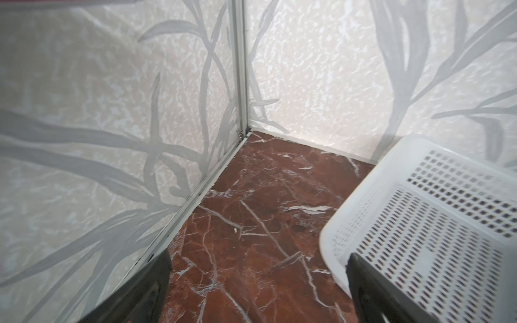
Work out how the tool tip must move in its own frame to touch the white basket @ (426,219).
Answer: 34.4 cm to the right, 17.5 cm down, 21.2 cm forward
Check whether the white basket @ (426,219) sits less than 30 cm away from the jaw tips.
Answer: no
